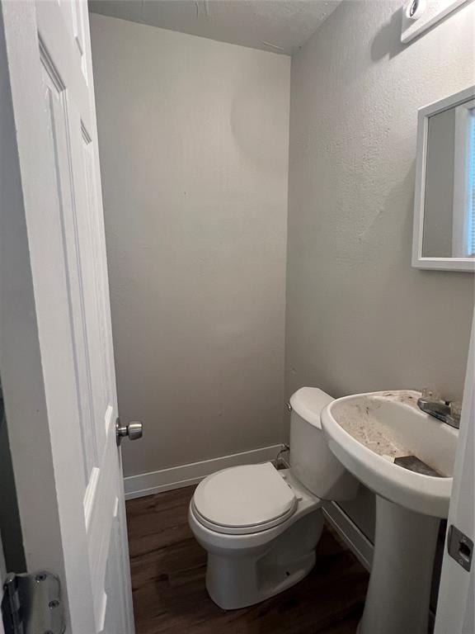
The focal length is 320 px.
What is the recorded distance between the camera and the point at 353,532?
1.51m

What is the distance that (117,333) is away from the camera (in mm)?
1702

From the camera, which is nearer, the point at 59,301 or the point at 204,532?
the point at 59,301

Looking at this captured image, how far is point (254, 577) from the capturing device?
1279mm

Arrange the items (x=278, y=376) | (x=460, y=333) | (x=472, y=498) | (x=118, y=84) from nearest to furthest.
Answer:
(x=472, y=498) → (x=460, y=333) → (x=118, y=84) → (x=278, y=376)

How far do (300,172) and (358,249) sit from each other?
0.65 metres

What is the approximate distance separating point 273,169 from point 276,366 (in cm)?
117

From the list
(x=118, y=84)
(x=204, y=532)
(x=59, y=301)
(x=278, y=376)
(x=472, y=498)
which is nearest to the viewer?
(x=59, y=301)

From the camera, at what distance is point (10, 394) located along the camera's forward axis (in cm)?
27

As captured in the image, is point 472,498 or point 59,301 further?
point 472,498

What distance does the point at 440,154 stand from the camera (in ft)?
3.28

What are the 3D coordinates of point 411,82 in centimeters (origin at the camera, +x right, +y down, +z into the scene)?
(58, -79, 109)

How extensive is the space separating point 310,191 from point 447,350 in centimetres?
104

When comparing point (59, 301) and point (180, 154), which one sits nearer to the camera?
point (59, 301)

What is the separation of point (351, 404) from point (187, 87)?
1.67 metres

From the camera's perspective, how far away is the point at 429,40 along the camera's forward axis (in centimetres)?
102

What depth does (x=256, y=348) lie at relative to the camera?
1985 millimetres

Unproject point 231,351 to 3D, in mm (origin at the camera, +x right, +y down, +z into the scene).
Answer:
(-37, 205, 1936)

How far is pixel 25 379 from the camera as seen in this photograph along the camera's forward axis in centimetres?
28

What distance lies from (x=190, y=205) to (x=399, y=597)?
179cm

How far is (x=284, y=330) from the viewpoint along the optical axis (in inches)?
79.5

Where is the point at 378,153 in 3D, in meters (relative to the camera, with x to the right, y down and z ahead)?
(0.54, -0.62, 1.24)

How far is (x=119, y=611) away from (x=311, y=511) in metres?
0.83
